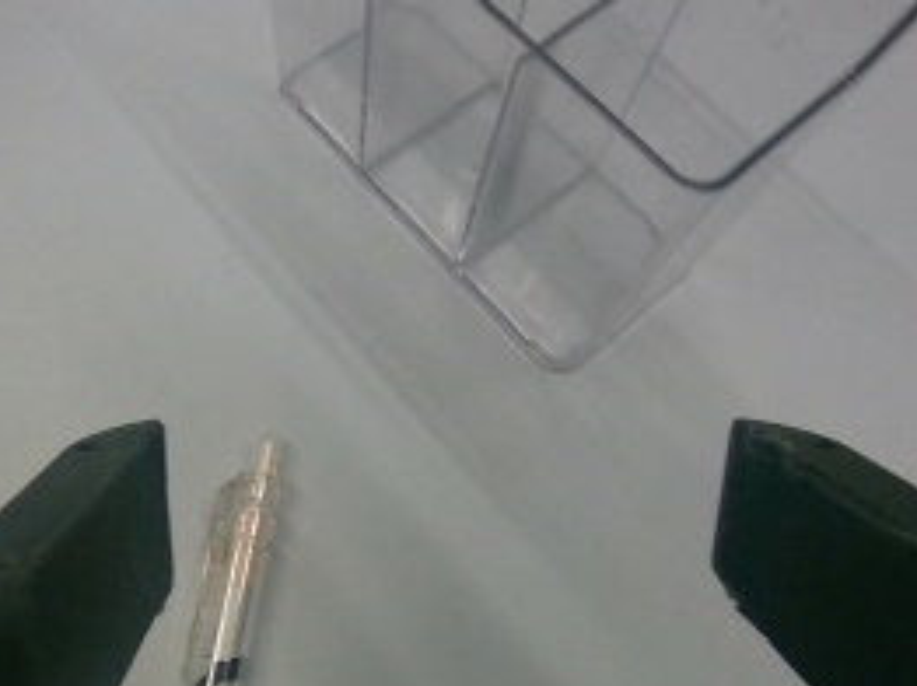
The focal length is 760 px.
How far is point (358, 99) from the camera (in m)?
0.200
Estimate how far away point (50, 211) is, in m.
0.217
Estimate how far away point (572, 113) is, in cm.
13.6
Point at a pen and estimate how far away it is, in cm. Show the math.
Pixel: (243, 519)
Endpoints: (190, 632), (249, 643)
Size in the image = sqrt((249 - 190)**2 + (643 - 632)**2) = 60 px
Physical size ~ 1.4 cm
Depth = focal length * physical size / size in the image = 760 * 1.4 / 60 = 17.7 cm
